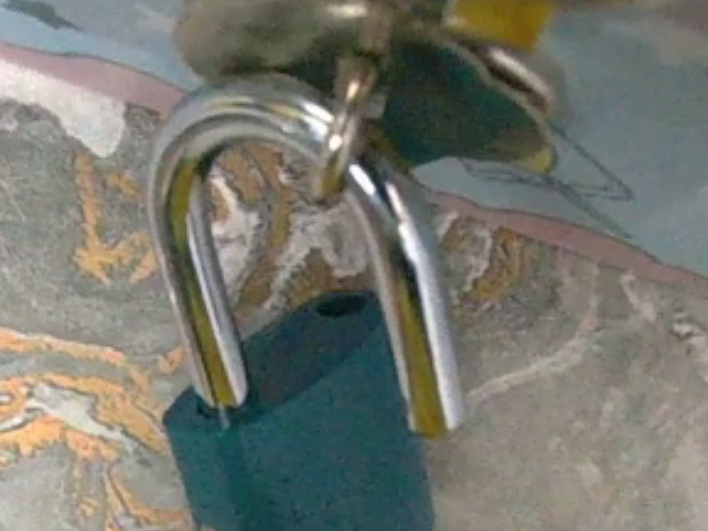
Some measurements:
What's the range from the camera to pixel 416,446? Answer in m.
0.085 metres.

What distance is pixel 3,15 from the camera at? Answer in m.
0.088 metres.

does pixel 458,3 sit closer to the lens than pixel 478,330 does
Return a boolean.
True

i need the depth for pixel 544,229
Answer in m.
0.096 metres.

Estimate the camera's range to pixel 593,515. Answer in m.
0.097 metres.

Tell me the distance between the camera and pixel 55,362. Answer in m.
0.097 metres.

Next, the distance between pixel 478,330 and pixel 55,362. Answer in m.
0.043 metres.

